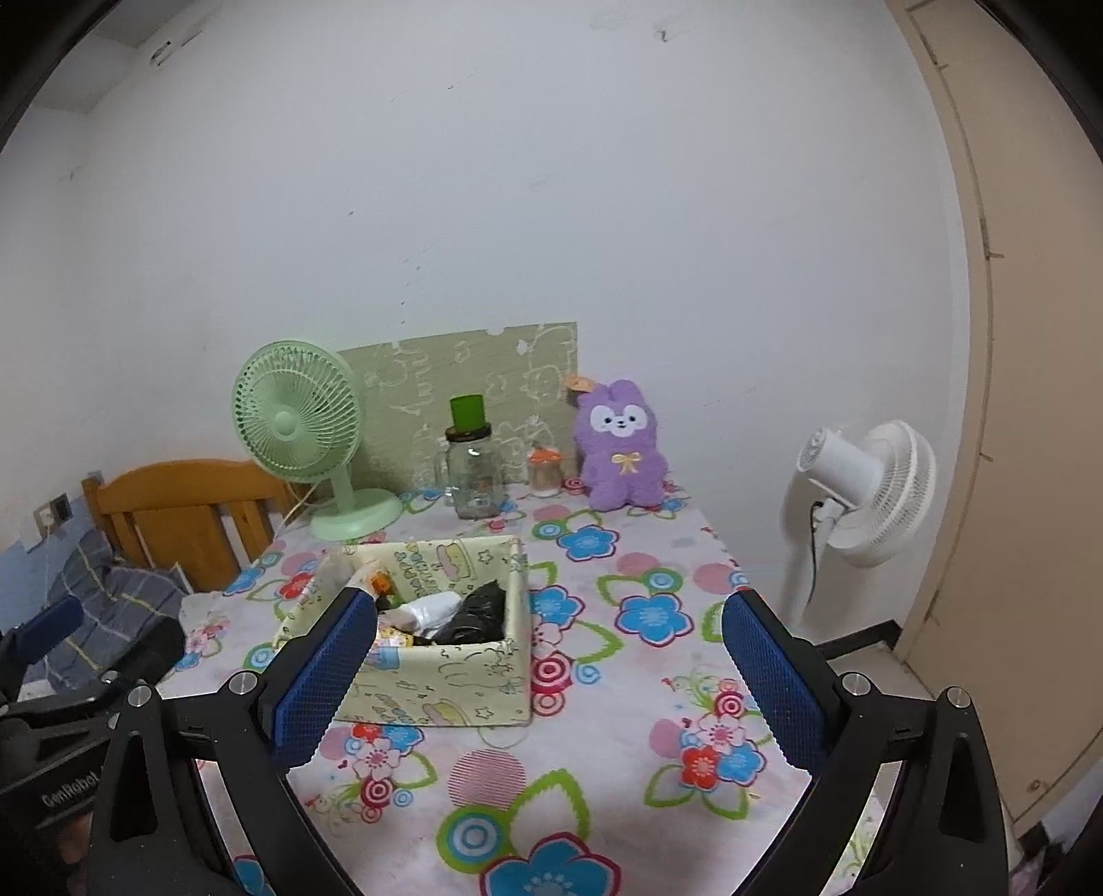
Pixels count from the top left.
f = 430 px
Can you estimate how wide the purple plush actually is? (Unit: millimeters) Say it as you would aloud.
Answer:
one hundred twenty millimetres
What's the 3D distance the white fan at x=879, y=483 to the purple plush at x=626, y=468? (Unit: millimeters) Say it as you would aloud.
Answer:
four hundred seventy-two millimetres
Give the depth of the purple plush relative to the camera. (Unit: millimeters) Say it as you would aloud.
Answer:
six hundred thirty-one millimetres
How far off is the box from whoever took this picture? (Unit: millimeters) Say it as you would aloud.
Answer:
two hundred seventy millimetres
